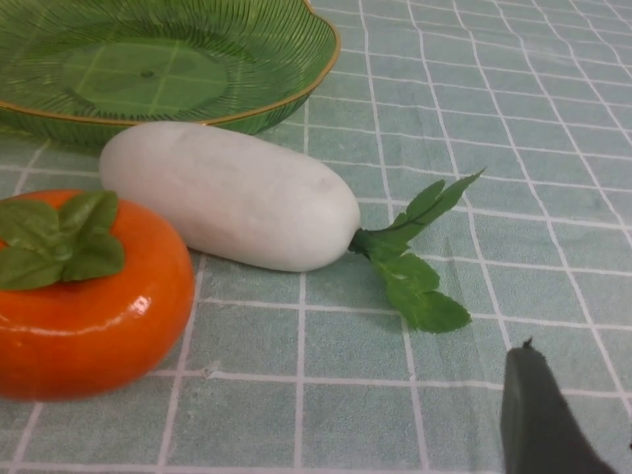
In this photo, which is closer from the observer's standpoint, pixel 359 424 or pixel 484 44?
pixel 359 424

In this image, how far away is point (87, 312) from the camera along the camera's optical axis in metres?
0.20

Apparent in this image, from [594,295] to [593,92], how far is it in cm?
25.0

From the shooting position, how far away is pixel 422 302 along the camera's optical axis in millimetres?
279

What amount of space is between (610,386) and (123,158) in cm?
23.9

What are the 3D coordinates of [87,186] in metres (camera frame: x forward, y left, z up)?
(0.318, 0.117, 0.026)

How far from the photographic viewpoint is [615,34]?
1.921 ft

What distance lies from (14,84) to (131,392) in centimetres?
24.2

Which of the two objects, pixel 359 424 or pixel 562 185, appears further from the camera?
pixel 562 185

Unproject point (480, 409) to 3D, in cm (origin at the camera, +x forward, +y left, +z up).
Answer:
(24.1, -6.8, -7.1)

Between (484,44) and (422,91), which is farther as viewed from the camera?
(484,44)

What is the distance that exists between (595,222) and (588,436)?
15.2 centimetres

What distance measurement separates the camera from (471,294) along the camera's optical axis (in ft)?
0.95

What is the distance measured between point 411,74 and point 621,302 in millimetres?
249

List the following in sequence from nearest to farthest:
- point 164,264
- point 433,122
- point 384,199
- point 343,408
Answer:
point 164,264, point 343,408, point 384,199, point 433,122

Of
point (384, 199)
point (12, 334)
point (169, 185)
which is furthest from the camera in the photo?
point (384, 199)

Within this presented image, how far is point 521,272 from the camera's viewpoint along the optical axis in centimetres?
30.7

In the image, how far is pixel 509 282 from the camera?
0.30m

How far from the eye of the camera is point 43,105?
1.215 feet

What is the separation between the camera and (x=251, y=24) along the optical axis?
464 millimetres

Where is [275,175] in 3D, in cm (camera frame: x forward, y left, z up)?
(26.0, 1.7, 2.7)

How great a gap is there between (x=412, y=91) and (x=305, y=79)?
0.09 m

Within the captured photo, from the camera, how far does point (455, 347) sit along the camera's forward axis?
0.868ft
